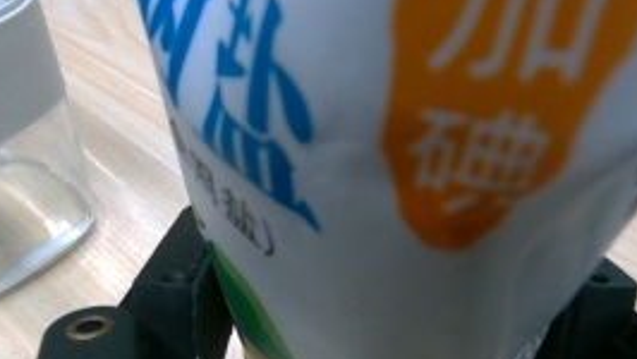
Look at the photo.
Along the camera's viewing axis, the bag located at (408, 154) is 0.044 meters out.
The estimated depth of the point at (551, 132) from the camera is 0.041 meters.
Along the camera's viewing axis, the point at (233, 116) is 0.048 meters out.
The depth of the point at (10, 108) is 0.150 meters.
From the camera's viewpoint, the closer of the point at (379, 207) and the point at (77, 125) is the point at (379, 207).
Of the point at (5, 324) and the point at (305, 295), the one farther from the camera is the point at (5, 324).
